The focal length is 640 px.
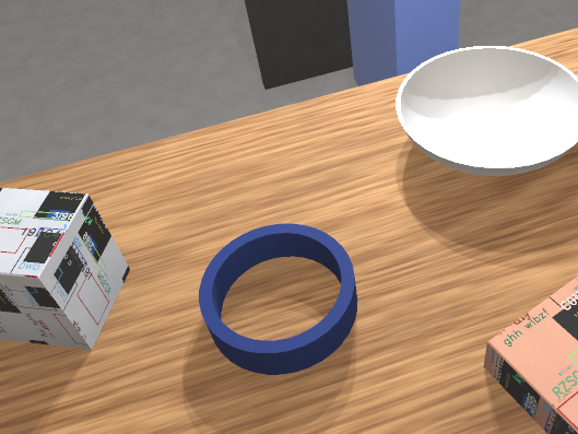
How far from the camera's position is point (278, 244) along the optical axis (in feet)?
1.350

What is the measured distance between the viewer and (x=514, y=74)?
18.96 inches

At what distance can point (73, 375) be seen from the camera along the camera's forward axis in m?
0.388

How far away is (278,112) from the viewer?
52.1cm

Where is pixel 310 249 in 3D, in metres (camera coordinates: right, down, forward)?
(0.014, 0.021, 0.408)

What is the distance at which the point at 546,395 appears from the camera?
0.304 metres

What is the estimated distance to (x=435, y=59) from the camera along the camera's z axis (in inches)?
19.01

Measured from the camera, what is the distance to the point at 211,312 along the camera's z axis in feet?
1.221

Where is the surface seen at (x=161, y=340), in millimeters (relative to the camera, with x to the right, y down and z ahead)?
(-76, 73, 394)

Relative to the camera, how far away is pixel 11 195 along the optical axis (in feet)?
1.271
